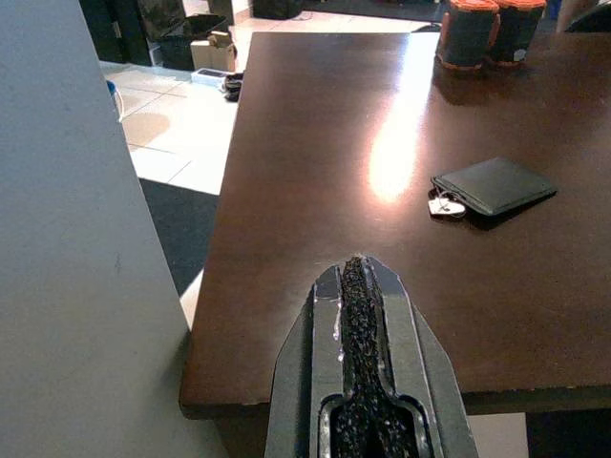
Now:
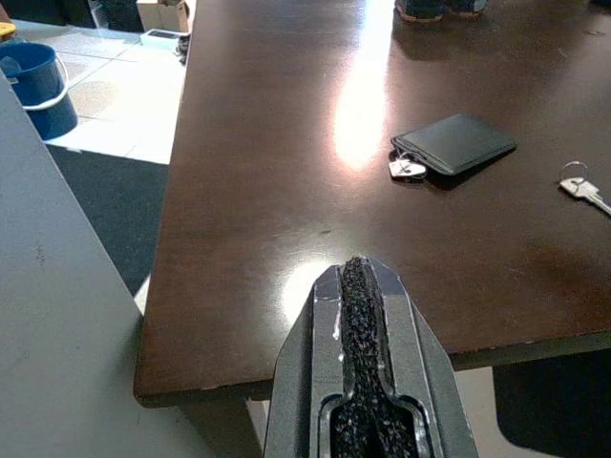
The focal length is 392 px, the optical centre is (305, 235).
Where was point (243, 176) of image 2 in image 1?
[288, 205]
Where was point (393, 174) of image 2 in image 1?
[432, 211]
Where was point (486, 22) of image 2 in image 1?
[525, 72]
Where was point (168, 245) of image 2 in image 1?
[216, 266]
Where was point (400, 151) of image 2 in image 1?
[439, 190]
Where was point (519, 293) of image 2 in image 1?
[560, 336]
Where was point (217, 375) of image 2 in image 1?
[257, 391]
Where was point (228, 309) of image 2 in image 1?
[270, 330]
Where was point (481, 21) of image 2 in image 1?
[521, 71]
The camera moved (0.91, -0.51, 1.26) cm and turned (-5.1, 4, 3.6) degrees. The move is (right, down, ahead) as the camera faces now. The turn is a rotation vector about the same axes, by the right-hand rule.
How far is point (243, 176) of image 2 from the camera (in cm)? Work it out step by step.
In image 1: (288, 205)
Lens distortion: small
With the camera's turn undone = (288, 205) rotated by (5.1, -4, -3.6) degrees = (257, 171)
Parallax in x = 257 - 243 = 14 px
Pixels from centre = 257 - 305 = -48 px
Depth = (focal length × move right - pixels from centre × move ahead) / parallax = (392 × 0.91 - (-48) × 1.26) / 14 = (356.72 - (-60.48)) / 14 = 417.2 / 14 = 29.8 cm
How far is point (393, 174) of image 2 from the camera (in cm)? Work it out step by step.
In image 1: (432, 211)
Lens distortion: small
With the camera's turn undone = (432, 211) rotated by (5.1, -4, -3.6) degrees = (401, 169)
Parallax in x = 401 - 393 = 8 px, too small to triangulate
Depth ≈ 30.4 cm
